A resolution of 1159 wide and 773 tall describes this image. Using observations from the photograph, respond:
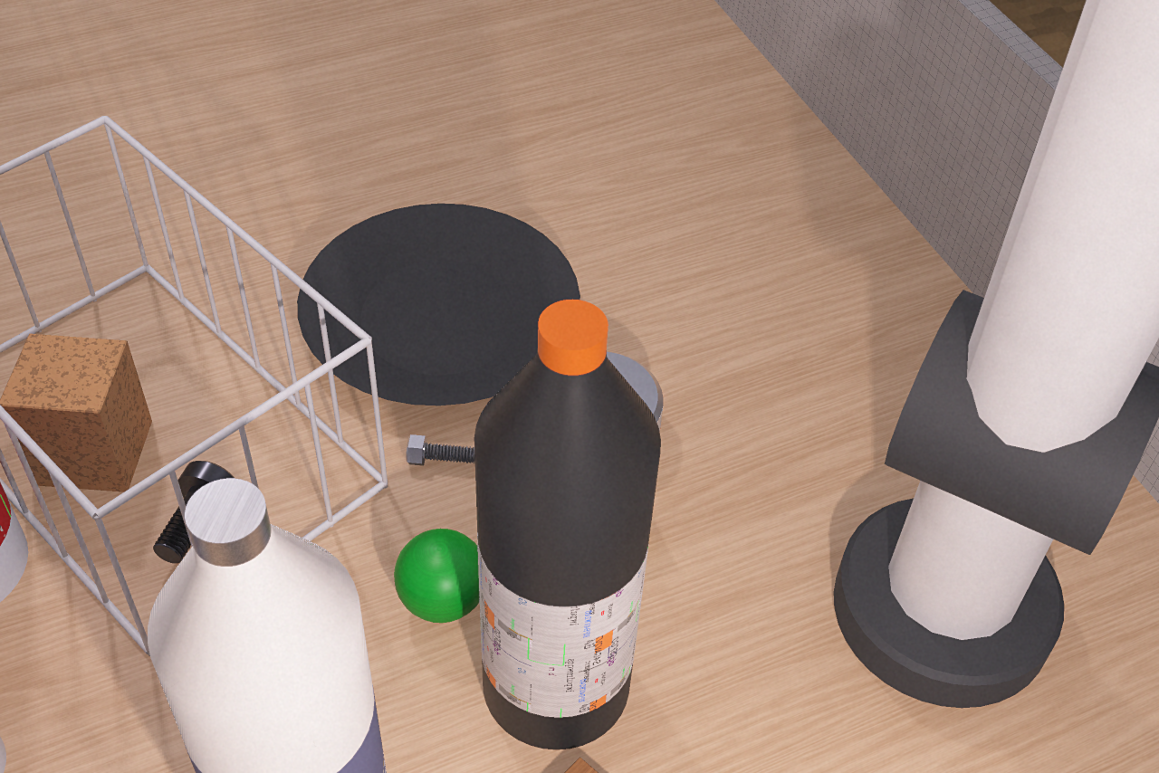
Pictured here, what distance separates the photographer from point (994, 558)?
0.753 m

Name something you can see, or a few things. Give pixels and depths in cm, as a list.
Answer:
- ball [438, 576]: 81.2 cm
- bottle [263, 646]: 54.5 cm

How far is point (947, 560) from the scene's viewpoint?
0.771 metres

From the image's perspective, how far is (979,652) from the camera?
0.812 m

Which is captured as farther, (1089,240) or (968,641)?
(968,641)

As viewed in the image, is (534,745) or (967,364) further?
(534,745)

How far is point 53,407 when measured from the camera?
84.5 centimetres

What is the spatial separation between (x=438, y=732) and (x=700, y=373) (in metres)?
0.329

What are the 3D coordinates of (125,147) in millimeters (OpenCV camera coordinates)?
(-371, -196, 1132)

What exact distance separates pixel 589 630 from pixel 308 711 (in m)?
0.178

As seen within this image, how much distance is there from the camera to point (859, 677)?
32.97 inches

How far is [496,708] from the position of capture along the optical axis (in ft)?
2.613

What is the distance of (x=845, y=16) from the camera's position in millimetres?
1105

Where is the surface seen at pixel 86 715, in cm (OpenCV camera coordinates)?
(-28.6, 19.1, 80.3)

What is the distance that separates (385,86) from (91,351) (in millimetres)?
422

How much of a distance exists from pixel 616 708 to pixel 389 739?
0.433 feet

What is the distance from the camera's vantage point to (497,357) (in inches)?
38.96

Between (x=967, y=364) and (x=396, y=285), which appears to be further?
(x=396, y=285)
